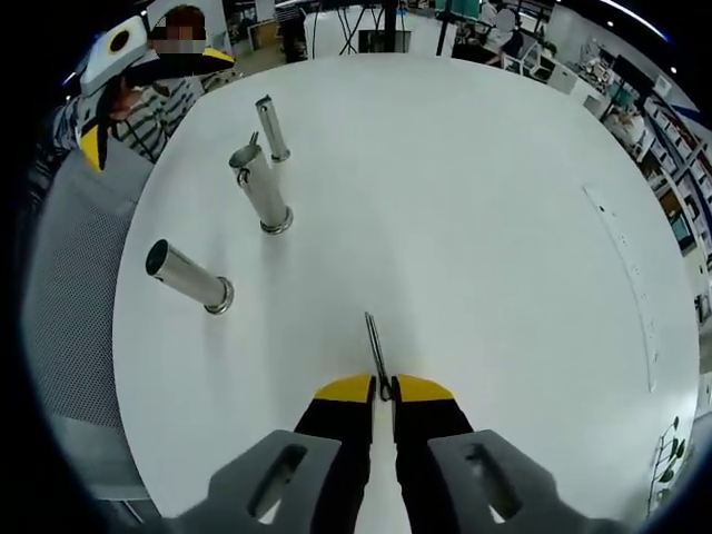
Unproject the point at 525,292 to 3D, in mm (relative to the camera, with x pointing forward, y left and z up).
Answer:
(144, -113, -14)

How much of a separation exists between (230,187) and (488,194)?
0.230m

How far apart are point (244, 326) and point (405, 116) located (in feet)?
0.844

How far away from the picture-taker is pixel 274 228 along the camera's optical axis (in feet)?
0.503

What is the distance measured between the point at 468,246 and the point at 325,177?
0.124 meters

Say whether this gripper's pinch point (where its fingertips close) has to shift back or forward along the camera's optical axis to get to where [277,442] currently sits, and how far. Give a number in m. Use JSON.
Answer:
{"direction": "back", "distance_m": 0.076}

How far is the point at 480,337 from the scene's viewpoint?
13.2cm

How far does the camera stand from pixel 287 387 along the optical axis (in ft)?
0.393

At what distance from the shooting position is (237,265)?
14.9 cm

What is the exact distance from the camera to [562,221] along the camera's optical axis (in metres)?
0.171

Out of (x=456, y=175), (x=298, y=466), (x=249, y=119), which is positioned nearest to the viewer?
(x=298, y=466)

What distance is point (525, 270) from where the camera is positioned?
0.492 ft

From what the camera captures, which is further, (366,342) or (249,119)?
(249,119)

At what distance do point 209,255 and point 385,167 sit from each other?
6.28 inches

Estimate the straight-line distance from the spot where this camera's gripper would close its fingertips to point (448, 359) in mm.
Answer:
44

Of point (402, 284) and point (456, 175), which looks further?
point (456, 175)

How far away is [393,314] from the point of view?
0.452ft

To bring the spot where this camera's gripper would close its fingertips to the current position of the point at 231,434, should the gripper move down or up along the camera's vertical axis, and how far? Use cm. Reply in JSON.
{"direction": "down", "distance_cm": 4.2}

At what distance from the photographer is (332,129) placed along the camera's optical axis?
0.208 meters

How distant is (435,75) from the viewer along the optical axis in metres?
0.291

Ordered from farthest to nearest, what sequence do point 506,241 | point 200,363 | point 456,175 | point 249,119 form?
point 249,119
point 456,175
point 506,241
point 200,363

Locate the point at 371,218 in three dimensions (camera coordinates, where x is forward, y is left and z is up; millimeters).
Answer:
(164, -1, 38)

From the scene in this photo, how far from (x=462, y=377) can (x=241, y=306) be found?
14.5cm

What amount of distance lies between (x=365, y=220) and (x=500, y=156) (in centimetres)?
17.0

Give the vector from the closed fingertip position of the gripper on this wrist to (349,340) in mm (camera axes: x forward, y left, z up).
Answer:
(6, 15, 22)

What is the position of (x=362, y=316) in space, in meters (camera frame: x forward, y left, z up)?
(0.137, 0.004, -0.026)

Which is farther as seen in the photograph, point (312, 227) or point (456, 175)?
point (456, 175)
